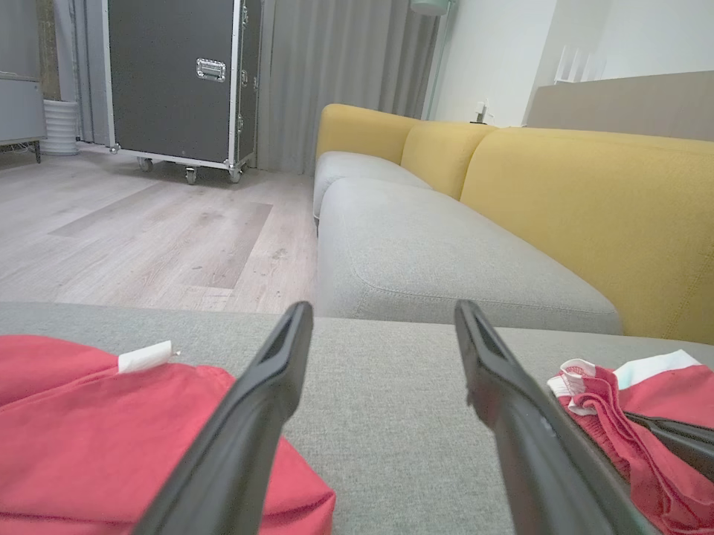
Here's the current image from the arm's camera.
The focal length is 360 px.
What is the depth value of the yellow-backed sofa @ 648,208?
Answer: The depth is 699 mm.
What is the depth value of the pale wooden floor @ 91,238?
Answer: The depth is 1400 mm.
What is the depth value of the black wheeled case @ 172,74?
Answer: The depth is 2178 mm.
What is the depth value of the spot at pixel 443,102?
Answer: The depth is 2915 mm.
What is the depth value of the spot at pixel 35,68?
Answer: The depth is 2588 mm.
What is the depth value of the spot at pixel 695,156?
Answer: The depth is 649 mm.
